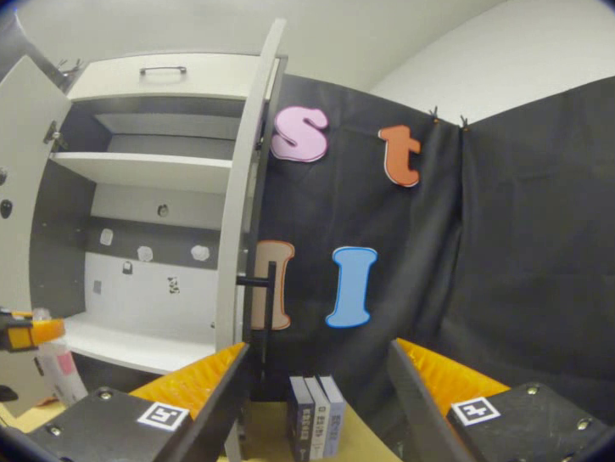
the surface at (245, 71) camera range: 47.1 centimeters
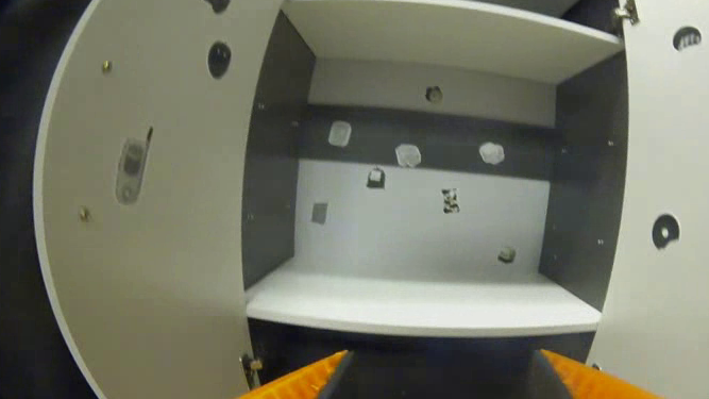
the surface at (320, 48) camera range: 55.5 centimeters
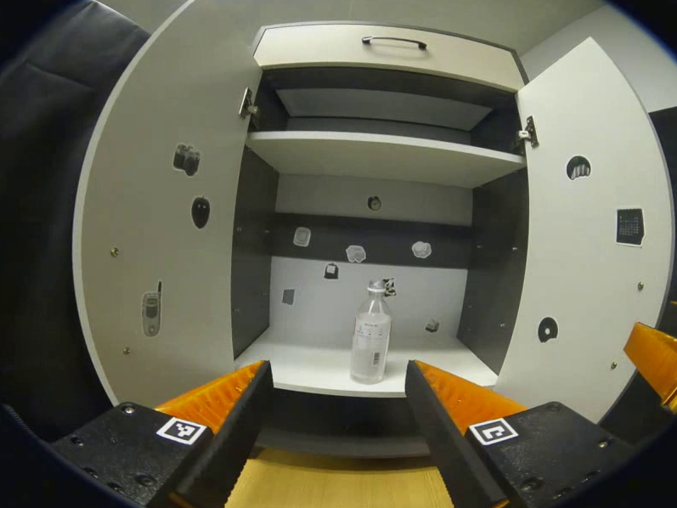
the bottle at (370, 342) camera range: 38.9 centimeters
